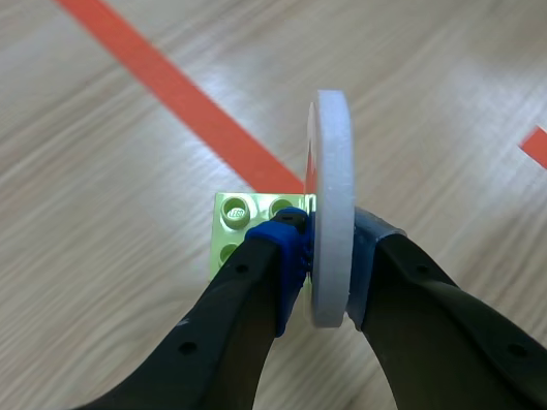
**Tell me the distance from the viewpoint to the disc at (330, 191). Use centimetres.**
approximately 11.0 centimeters

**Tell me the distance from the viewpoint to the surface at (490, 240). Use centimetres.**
approximately 19.1 centimeters

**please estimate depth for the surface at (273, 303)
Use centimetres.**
approximately 12.3 centimeters

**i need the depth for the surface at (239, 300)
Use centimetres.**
approximately 9.7 centimeters

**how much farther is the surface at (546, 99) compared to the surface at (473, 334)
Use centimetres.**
approximately 13.6 centimeters

